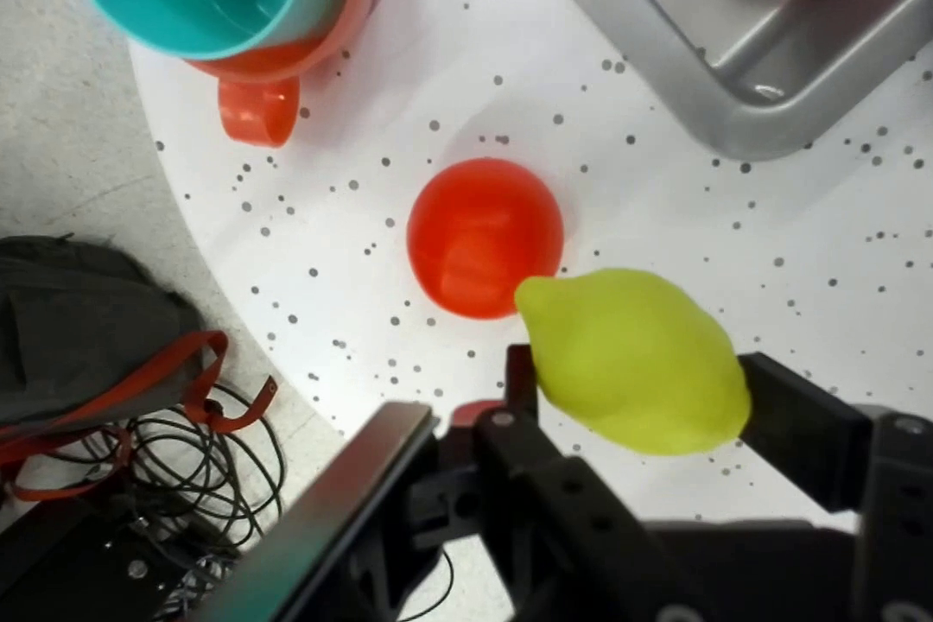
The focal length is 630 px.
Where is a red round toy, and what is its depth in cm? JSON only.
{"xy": [485, 238], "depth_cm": 17.2}
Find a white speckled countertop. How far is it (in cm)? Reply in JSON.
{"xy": [849, 286], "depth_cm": 20.8}
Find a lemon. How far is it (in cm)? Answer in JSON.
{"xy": [631, 358], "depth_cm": 14.2}
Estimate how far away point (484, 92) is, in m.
0.19
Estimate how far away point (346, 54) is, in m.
0.19
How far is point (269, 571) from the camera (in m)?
0.08
